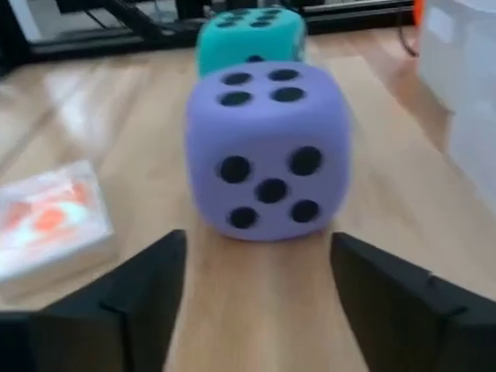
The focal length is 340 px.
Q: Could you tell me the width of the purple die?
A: Around 3.1 inches.
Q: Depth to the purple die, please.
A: Around 6.2 inches.
